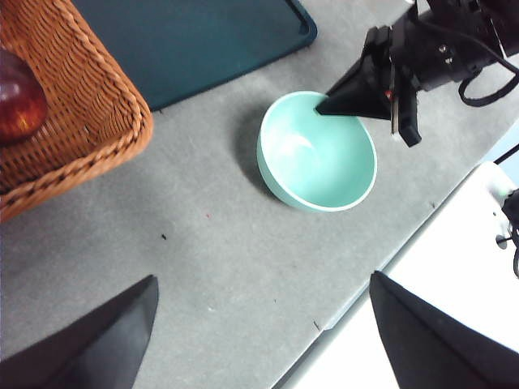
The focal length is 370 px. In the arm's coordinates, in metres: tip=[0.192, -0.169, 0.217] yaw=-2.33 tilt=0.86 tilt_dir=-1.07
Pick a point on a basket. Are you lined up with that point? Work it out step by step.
Basket: at (98, 121)
Spot straight below the gripper: (183, 336)
Offset right in the picture ~ -0.088 m
Offset up in the picture ~ 0.158 m
Picture right, in the arm's axes = (cos(yaw), sin(yaw)) = (cos(-2.33), sin(-2.33)) = (-0.688, -0.725)
Picture up, in the arm's axes = (-sin(yaw), cos(yaw)) = (0.725, -0.688)
Move = offset right * picture right + offset up * picture up = -0.088 * (-0.688, -0.725) + 0.158 * (0.725, -0.688) = (0.175, -0.045) m
New position = tip + move = (0.192, -0.169) + (0.175, -0.045) = (0.367, -0.214) m
Distance to move = sqrt(0.175**2 + (-0.045)**2) = 0.181 m
Lined up (within 0.02 m)? 0.181 >= 0.02, so no
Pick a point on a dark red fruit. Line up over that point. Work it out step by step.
Dark red fruit: at (16, 100)
Spot straight below the gripper: (183, 336)
Offset right in the picture ~ -0.132 m
Offset up in the picture ~ 0.136 m
Picture right, in the arm's axes = (cos(yaw), sin(yaw)) = (cos(-2.33), sin(-2.33)) = (-0.688, -0.725)
Picture up, in the arm's axes = (-sin(yaw), cos(yaw)) = (0.725, -0.688)
Move = offset right * picture right + offset up * picture up = -0.132 * (-0.688, -0.725) + 0.136 * (0.725, -0.688) = (0.189, 0.002) m
New position = tip + move = (0.192, -0.169) + (0.189, 0.002) = (0.381, -0.167) m
Distance to move = sqrt(0.189**2 + 0.002**2) = 0.189 m
Lined up before moving (within 0.02 m)? 0.189 >= 0.02, so no
